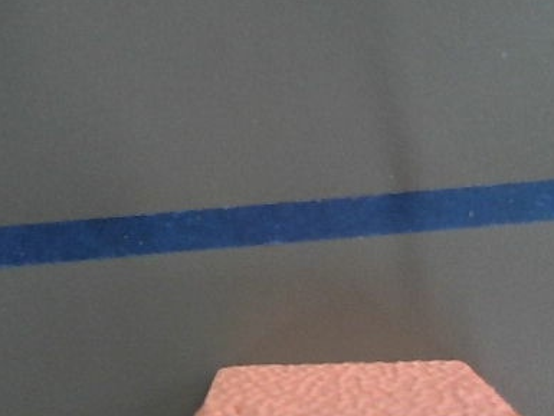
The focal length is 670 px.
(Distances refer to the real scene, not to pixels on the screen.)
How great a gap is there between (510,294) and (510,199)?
0.072ft

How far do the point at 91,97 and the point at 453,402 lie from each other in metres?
0.101

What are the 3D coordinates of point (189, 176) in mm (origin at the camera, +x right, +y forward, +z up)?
(-20, 153, 7)

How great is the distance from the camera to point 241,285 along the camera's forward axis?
15.3 centimetres

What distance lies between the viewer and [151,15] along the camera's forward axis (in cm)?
15.3

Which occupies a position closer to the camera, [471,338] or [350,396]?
[350,396]

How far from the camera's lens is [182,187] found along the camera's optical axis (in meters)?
0.154

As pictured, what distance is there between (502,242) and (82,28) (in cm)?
10.7

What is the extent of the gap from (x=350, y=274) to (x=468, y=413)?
47mm

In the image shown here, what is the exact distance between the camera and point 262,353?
0.503 feet

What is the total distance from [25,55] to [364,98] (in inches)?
3.06

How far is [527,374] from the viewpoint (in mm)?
152

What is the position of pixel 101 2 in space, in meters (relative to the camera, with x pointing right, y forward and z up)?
(-0.040, 0.153, 0.047)

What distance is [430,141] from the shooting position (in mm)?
152

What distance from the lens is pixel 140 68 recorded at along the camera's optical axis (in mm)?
153

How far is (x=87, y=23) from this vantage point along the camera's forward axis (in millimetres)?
154

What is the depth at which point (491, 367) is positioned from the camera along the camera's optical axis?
0.499 ft

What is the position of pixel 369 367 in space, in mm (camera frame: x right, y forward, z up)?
(20, 146, -35)

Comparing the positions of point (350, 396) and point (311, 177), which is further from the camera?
point (311, 177)

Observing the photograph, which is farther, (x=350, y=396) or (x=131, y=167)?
(x=131, y=167)

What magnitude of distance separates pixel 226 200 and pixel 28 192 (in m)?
0.045
